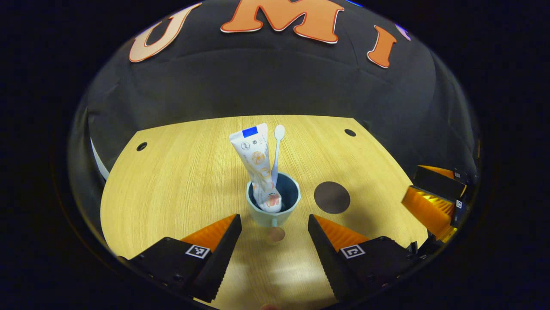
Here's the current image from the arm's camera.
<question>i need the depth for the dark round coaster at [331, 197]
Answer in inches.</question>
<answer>12.8 inches.</answer>
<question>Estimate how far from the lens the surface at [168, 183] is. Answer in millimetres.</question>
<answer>304 millimetres.</answer>
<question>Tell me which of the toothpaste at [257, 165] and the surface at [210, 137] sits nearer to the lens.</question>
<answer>The toothpaste at [257, 165].</answer>
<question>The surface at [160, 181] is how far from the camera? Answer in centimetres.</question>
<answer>30.2 centimetres.</answer>
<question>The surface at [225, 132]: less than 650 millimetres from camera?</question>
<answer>Yes.</answer>
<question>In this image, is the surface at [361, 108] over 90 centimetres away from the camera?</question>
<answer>No.</answer>
